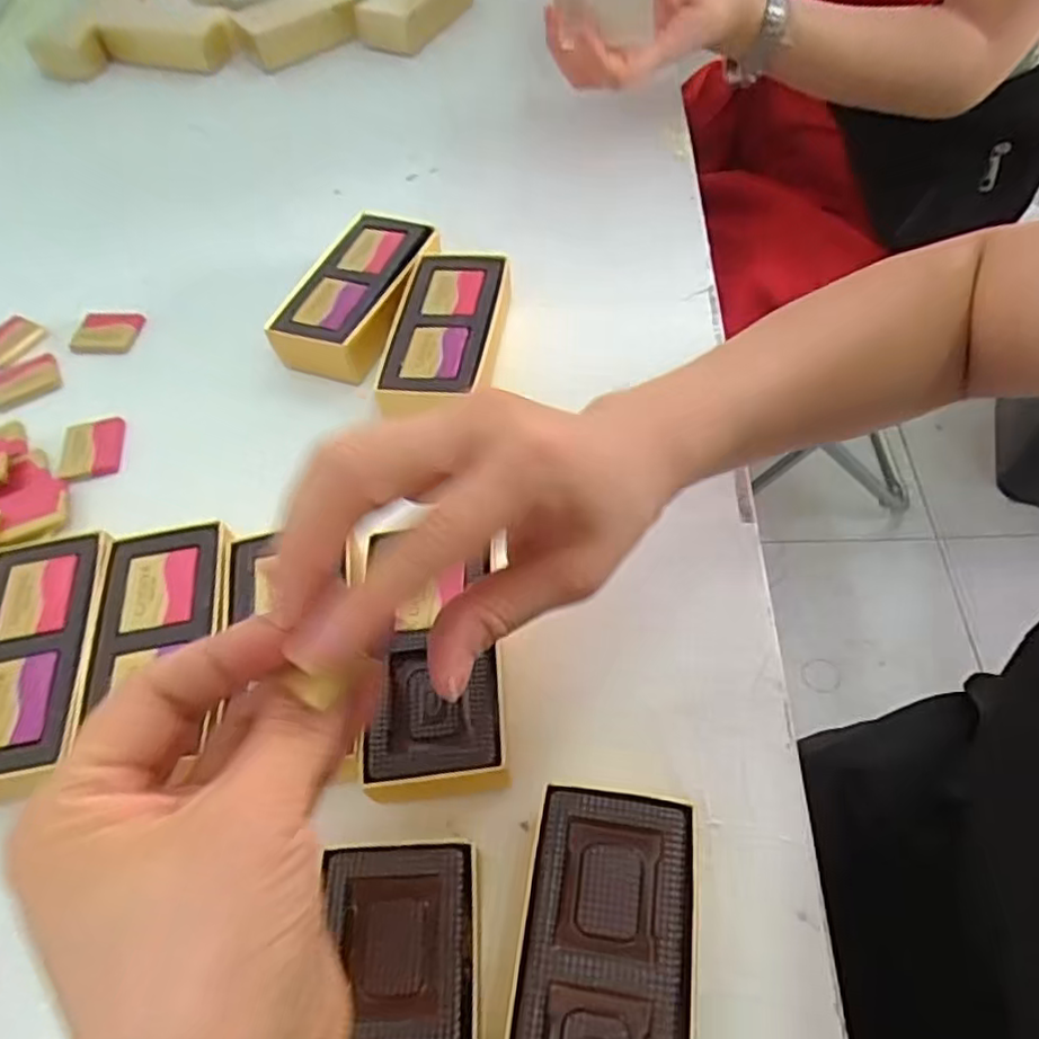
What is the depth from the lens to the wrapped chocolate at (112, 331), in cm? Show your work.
Edges: (73, 333), (141, 333)
True span across the view: about 4.4 cm
Apparent span = 141 - 73 = 68 px
Focal length: about 720 px
Distance from the camera = focal length * true span / apparent span = 720 * 4.4 / 68 = 46.6 cm
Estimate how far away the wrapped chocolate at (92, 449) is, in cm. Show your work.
Edges: (61, 449), (124, 449)
True span across the view: about 3.6 cm
Apparent span = 124 - 61 = 63 px
Distance from the camera = focal length * true span / apparent span = 720 * 3.6 / 63 = 41.1 cm
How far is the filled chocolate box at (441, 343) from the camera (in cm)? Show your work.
Edges: (459, 254), (420, 408)
True span across the view: about 9.3 cm
Apparent span = sqrt((459 - 420)^2 + (408 - 254)^2) = 159 px
Distance from the camera = focal length * true span / apparent span = 720 * 9.3 / 159 = 42.1 cm
